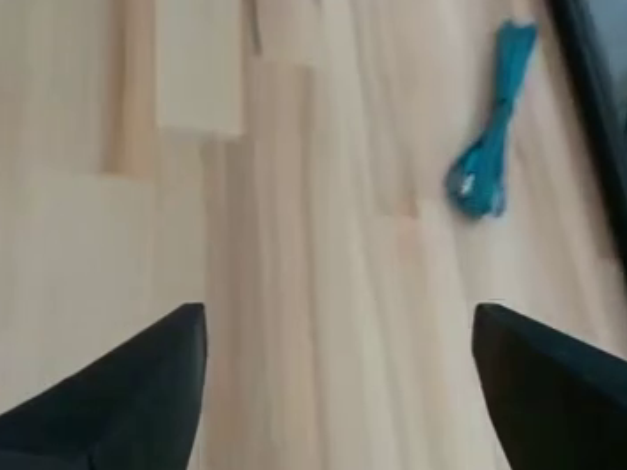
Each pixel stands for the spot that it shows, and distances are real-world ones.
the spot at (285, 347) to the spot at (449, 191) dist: 5.3 inches
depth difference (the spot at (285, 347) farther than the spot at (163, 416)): 6.4 inches
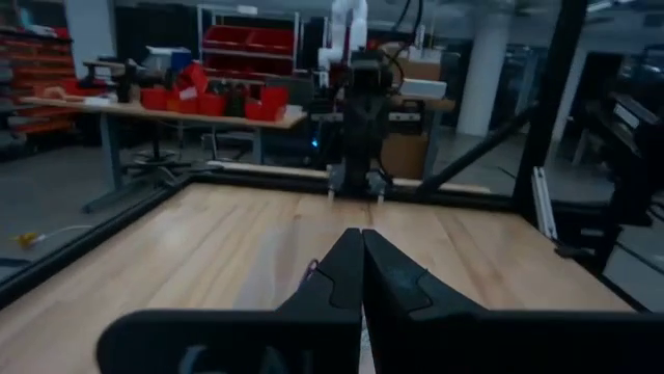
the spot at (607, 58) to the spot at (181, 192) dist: 251.6 inches
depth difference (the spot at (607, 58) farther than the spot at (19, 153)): 37.4 inches
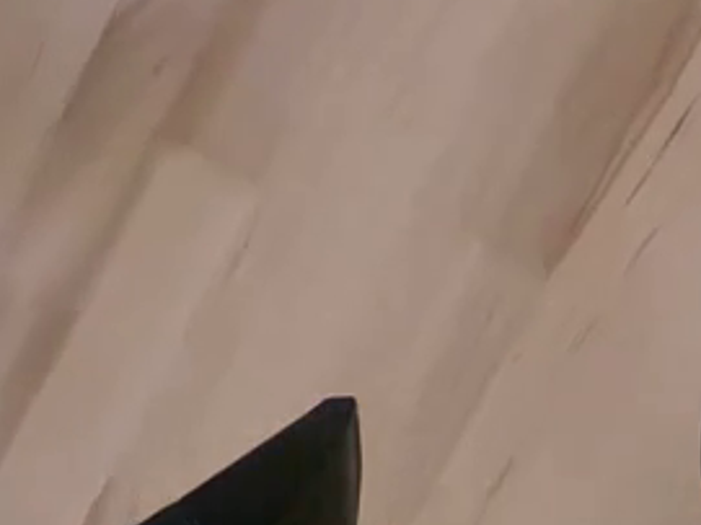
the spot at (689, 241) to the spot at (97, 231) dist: 7.4 inches
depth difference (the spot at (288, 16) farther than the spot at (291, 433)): 6.5 inches
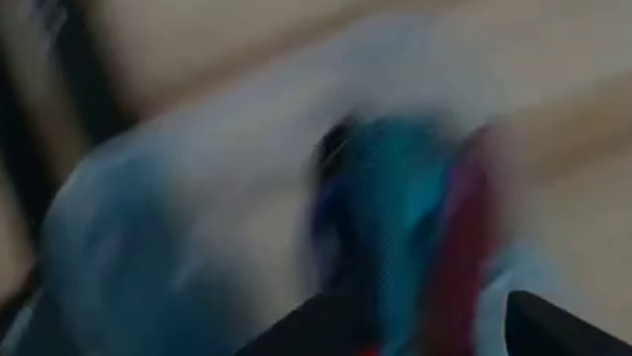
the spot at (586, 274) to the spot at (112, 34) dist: 9.0 inches
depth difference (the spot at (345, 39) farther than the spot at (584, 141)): 1.3 inches
